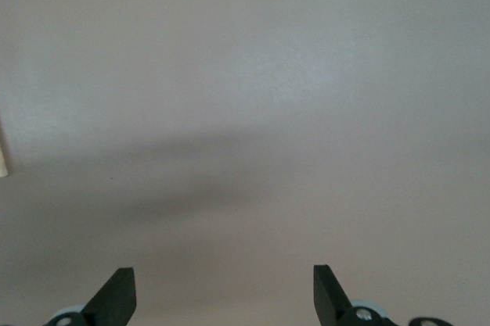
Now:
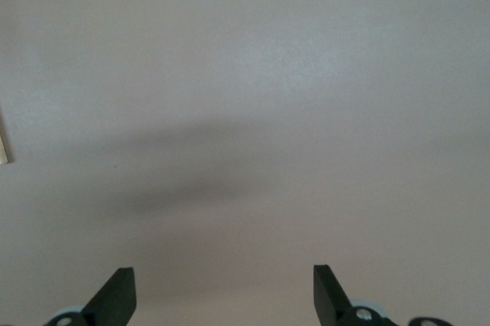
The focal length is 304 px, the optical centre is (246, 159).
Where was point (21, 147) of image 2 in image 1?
[21, 160]
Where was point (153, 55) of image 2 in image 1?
[147, 70]
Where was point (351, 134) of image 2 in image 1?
[341, 144]
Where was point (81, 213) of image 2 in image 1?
[78, 224]
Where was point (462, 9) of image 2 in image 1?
[445, 22]
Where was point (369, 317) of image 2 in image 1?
on the gripper
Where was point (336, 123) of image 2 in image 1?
[326, 134]
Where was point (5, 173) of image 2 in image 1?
[5, 186]
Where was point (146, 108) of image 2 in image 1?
[141, 121]
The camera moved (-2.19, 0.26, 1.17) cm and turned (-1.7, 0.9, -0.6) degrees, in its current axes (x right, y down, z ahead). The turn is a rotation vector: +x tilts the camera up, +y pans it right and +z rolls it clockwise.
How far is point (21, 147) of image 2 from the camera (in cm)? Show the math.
Match in image 1: (21, 160)
Lens distortion: small
Corrected for the turn = (21, 160) rotated by (1.7, -0.9, 0.6) degrees = (13, 149)
Disparity in x = 13 - 21 = -8 px, too small to triangulate
Depth ≈ 52.3 cm
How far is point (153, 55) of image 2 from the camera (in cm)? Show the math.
Match in image 1: (147, 70)
Lens distortion: small
Corrected for the turn = (147, 70) rotated by (1.7, -0.9, 0.6) degrees = (142, 59)
Disparity in x = 142 - 153 = -11 px
Pixels from centre = 142 - 246 = -104 px
Depth = (focal length × move right - pixels from centre × move ahead) / disparity = (304 × (-2.19) - (-104) × 1.17) / (-11) = (-665.76 - (-121.68)) / (-11) = -544.08 / (-11) = 49.5 cm
